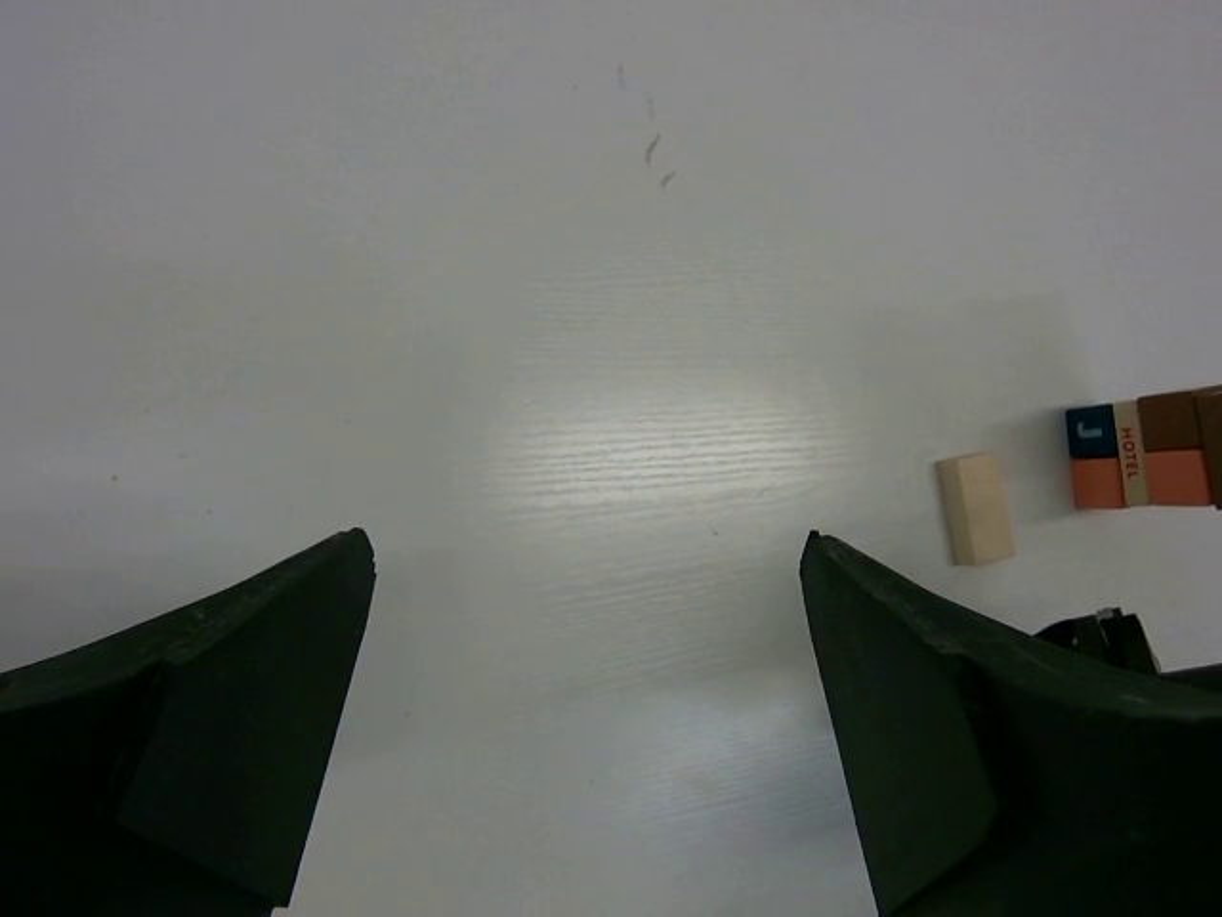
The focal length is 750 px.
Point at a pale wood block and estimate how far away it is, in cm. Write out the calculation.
Position in the image: (974, 482)
Opposite edges: (967, 455), (987, 562)
Size in the image = sqrt((987 - 967)^2 + (562 - 455)^2) = 109 px
Real size: about 6.0 cm
Distance from the camera = focal length * real size / size in the image = 750 * 6.0 / 109 = 41.3 cm
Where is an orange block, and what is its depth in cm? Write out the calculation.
Position in the image: (1177, 472)
Opposite edges: (1176, 451), (1181, 506)
Size in the image = sqrt((1181 - 1176)^2 + (506 - 451)^2) = 55 px
Real size: about 3.0 cm
Distance from the camera = focal length * real size / size in the image = 750 * 3.0 / 55 = 40.9 cm
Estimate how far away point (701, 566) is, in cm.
37.2
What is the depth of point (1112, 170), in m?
0.478
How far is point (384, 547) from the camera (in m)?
0.326
